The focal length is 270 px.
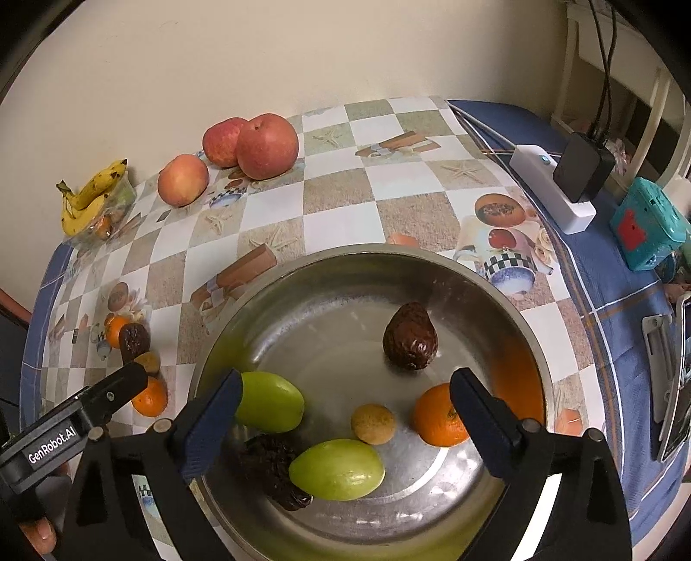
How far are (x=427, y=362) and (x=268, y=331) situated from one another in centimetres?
11.2

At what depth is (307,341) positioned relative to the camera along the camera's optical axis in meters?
0.19

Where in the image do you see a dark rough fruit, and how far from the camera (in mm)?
(270, 468), 127 mm

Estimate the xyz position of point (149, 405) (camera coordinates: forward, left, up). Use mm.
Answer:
(160, 160, -89)

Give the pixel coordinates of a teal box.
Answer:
(648, 224)

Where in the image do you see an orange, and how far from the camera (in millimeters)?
(438, 416), 125 millimeters

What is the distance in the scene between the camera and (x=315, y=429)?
16.1 centimetres

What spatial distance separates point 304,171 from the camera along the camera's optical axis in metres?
0.27

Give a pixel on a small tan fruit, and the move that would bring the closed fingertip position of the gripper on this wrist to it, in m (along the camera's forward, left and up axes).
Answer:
(373,423), offset (0.009, -0.015, -0.036)

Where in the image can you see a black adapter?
(583, 166)

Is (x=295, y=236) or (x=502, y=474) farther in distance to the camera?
(x=295, y=236)

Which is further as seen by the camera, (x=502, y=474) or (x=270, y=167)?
(x=270, y=167)

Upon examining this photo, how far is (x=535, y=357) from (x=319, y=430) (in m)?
0.14

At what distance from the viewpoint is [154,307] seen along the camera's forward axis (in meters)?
0.23

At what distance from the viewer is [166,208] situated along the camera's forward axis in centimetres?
30.9

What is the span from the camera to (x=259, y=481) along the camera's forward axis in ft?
0.41

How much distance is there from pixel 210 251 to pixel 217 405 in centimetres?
19.7

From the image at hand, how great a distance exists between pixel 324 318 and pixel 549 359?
0.17 m

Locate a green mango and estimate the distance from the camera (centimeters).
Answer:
(270, 401), 14.1 centimeters

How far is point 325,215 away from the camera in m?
0.23

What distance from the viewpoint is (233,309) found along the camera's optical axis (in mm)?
173

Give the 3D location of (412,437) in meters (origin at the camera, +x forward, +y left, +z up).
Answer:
(0.149, -0.044, -0.090)
